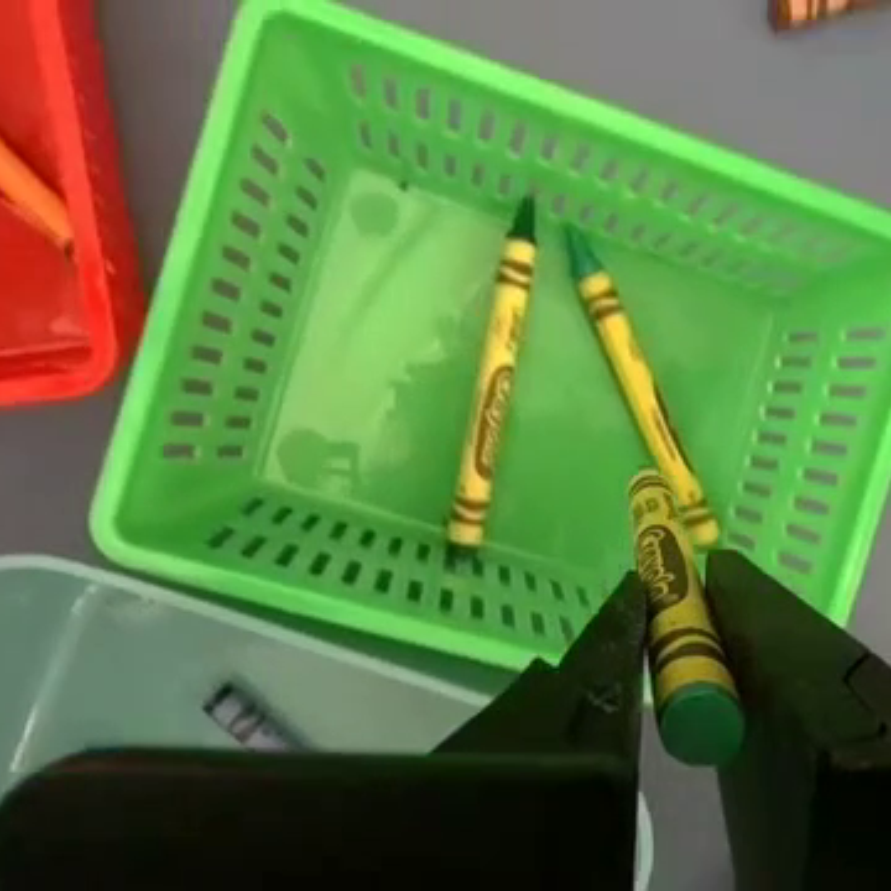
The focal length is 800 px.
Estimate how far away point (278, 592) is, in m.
0.155
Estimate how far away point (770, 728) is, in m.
0.068
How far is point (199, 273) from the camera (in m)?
0.153
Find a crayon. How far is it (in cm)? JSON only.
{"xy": [595, 285], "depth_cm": 20.6}
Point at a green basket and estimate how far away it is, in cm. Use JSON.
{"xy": [379, 139], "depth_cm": 19.0}
